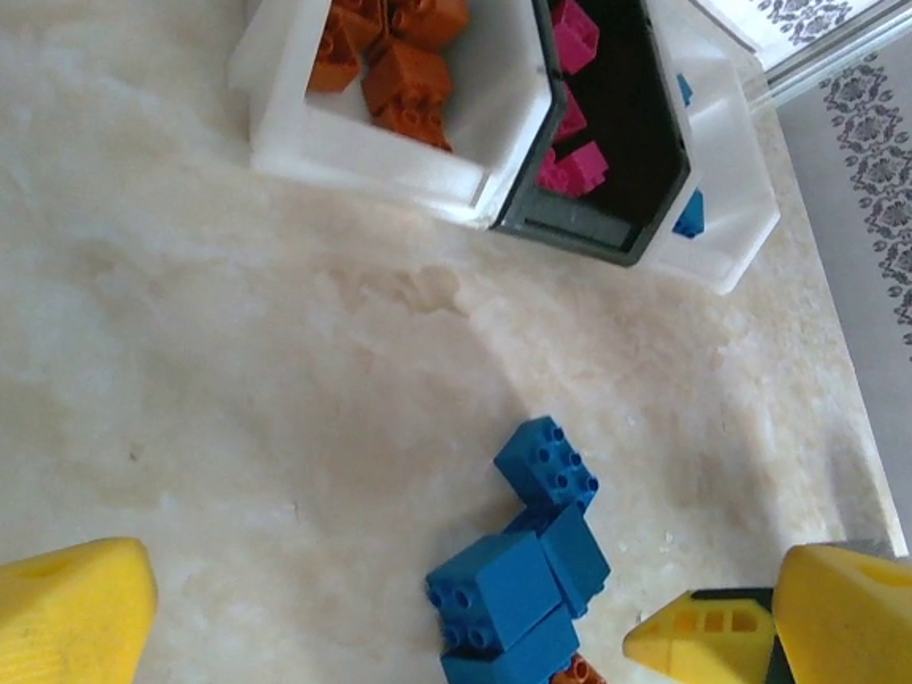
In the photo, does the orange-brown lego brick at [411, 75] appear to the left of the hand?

Yes.

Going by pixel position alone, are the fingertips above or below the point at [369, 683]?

Above.

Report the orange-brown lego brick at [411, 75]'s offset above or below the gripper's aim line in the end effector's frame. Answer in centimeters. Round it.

Up by 6 cm.

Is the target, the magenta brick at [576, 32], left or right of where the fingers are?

Right.

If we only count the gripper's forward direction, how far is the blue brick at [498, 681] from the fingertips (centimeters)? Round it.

8 cm.

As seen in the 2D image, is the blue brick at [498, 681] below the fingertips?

Yes.

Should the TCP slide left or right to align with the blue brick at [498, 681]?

Right.

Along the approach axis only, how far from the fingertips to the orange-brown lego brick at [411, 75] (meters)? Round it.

0.25 m.

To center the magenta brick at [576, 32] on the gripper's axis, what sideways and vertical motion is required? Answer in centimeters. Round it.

Right by 7 cm and up by 8 cm.

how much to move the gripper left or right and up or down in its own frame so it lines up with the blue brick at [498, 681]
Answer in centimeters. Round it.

Right by 1 cm and down by 14 cm.

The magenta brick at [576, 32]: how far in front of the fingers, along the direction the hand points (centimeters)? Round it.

36 cm.

